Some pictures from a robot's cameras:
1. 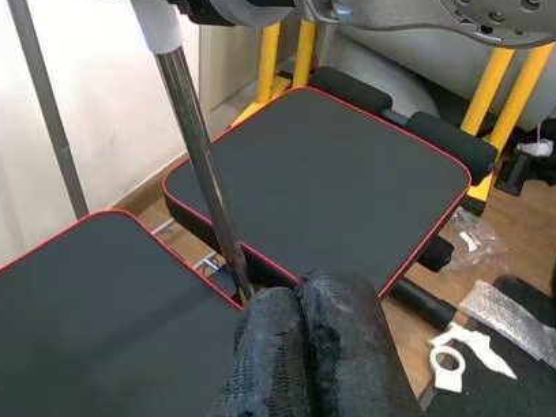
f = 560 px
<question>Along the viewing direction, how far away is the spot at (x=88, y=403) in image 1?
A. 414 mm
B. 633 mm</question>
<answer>A</answer>
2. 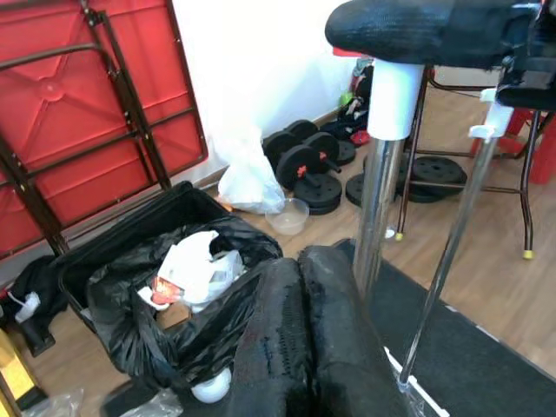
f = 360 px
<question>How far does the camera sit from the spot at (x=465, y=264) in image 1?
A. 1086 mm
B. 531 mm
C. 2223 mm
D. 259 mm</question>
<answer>A</answer>
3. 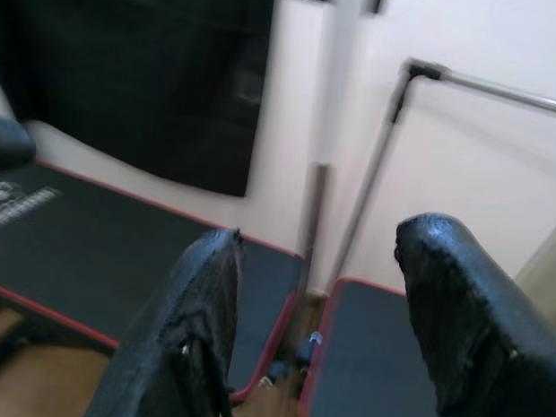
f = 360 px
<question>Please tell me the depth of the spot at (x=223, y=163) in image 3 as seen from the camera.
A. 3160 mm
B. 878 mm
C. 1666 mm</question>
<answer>B</answer>
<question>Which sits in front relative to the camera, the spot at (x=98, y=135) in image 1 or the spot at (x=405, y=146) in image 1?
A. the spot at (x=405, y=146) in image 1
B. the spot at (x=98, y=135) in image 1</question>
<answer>A</answer>
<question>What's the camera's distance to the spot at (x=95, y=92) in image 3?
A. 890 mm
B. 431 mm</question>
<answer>A</answer>
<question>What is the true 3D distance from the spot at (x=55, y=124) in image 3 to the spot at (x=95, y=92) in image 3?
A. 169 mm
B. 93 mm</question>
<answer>A</answer>
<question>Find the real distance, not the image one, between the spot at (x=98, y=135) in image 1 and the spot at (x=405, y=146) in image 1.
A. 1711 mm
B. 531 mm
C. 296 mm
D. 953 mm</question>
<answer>B</answer>
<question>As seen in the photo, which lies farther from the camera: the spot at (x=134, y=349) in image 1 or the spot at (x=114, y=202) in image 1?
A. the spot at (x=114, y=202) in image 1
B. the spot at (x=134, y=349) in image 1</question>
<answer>A</answer>
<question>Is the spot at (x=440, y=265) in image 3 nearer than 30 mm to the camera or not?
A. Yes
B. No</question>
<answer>B</answer>
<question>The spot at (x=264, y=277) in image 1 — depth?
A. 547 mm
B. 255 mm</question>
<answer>A</answer>
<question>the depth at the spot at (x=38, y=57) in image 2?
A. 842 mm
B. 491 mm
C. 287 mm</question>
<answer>A</answer>
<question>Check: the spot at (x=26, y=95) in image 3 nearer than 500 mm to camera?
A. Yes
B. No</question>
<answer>B</answer>
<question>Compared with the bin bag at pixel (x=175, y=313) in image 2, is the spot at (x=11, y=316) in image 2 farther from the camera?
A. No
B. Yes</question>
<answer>B</answer>
